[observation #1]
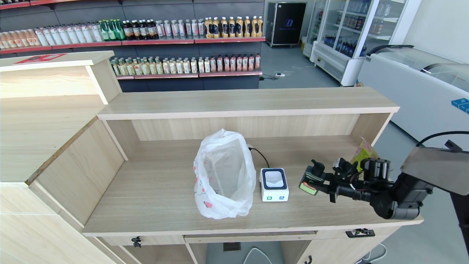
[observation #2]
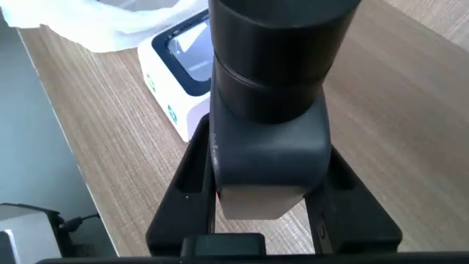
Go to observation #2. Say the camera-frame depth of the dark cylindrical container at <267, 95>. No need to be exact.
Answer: Somewhere near 6 centimeters.
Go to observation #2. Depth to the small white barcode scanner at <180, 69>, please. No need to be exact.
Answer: Roughly 21 centimeters.
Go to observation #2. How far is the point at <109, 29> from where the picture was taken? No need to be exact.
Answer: Close to 27 centimeters.
